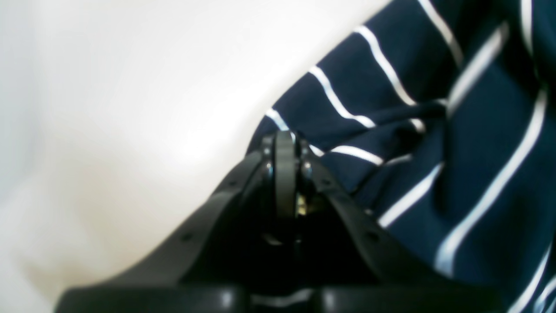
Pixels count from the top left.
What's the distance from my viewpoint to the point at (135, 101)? 125 mm
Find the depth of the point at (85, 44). 125 mm
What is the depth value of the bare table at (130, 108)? 126 mm
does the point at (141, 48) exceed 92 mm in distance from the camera Yes
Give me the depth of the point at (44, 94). 126 mm
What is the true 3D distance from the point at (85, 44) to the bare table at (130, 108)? 43 mm
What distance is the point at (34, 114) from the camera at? 127 mm
